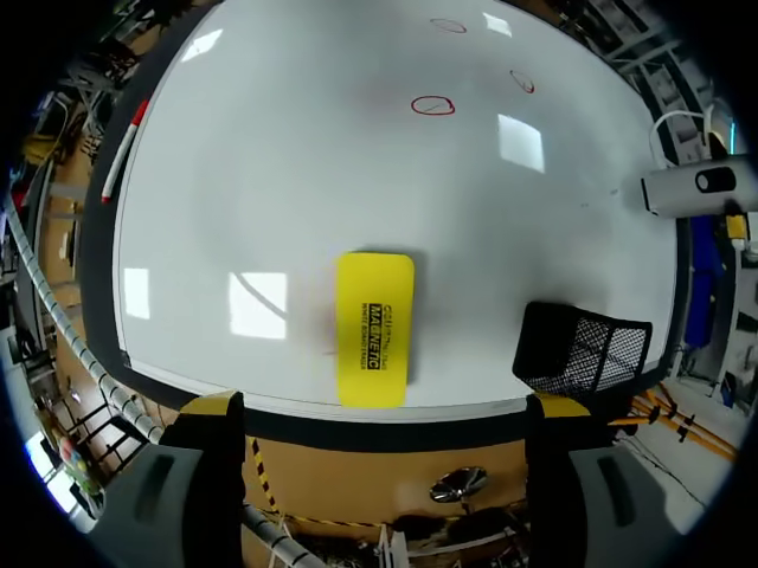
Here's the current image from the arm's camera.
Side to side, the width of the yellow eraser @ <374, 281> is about 4.8 centimetres.
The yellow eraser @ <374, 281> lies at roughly 15.7 centimetres from the camera.
